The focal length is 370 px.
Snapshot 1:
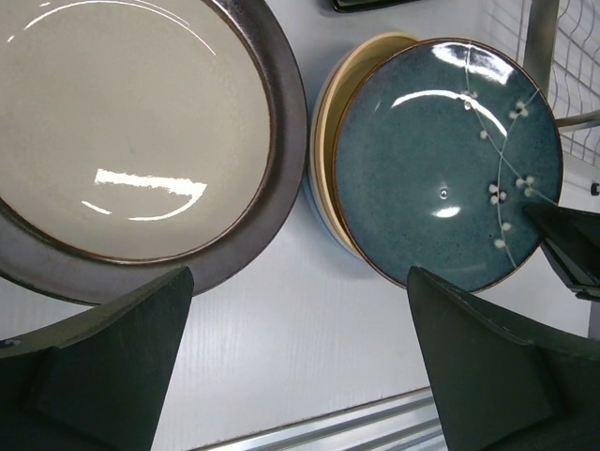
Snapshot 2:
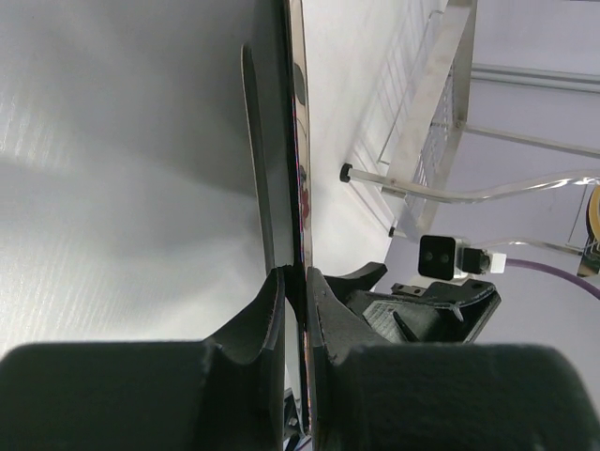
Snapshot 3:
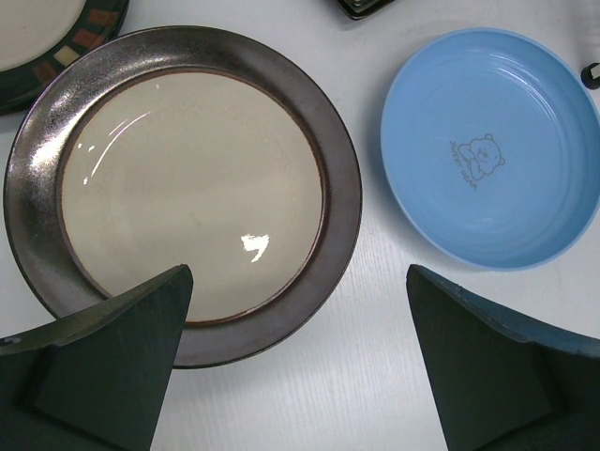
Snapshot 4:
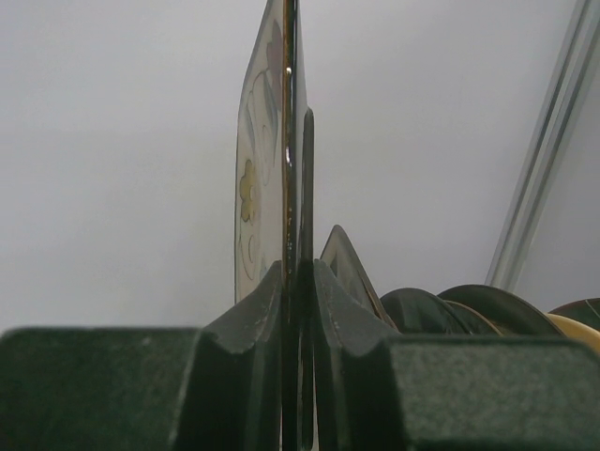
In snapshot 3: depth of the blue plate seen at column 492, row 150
12.4 inches.
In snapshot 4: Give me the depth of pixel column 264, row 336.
2.8 inches.
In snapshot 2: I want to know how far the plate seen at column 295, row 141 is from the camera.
4.5 inches.
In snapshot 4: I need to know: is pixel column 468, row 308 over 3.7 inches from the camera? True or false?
True.
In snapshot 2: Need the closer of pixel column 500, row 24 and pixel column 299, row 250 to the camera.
Pixel column 299, row 250.
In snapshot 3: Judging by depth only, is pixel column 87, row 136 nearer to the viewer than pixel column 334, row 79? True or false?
True.
